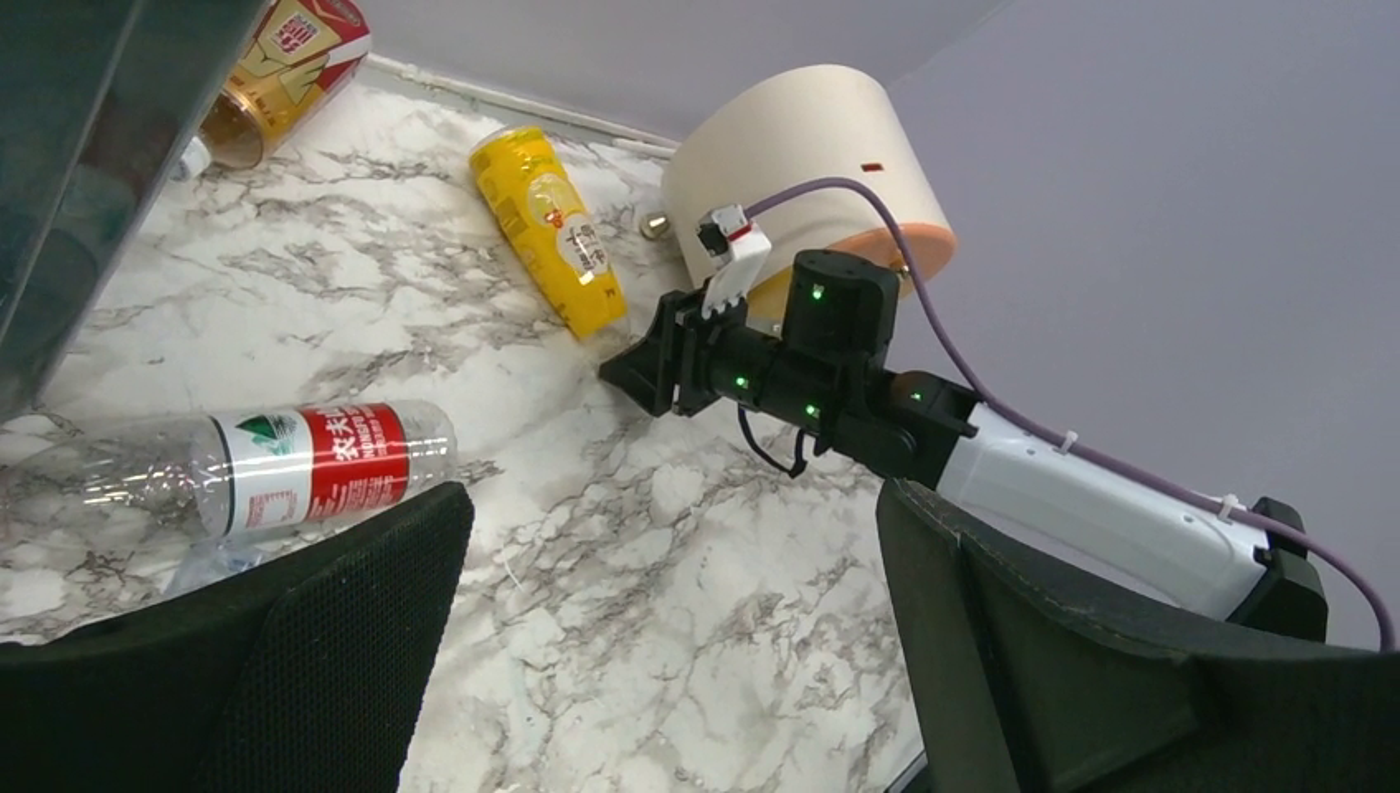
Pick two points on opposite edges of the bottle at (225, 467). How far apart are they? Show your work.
True span ≈ 6.2 cm
Edges: (222, 414), (231, 538)
Span in pixels = √((231 - 222)² + (538 - 414)²) = 124 px
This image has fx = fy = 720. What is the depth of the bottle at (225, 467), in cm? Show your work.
Distance from the camera = focal length × true span / span in pixels = 720 × 6.2 / 124 = 36.0 cm
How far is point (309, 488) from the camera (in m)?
0.372
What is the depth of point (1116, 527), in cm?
42.7
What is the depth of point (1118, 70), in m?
0.762
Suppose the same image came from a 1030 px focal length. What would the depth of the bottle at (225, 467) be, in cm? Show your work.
Distance from the camera = focal length × true span / span in pixels = 1030 × 6.2 / 124 = 51.5 cm
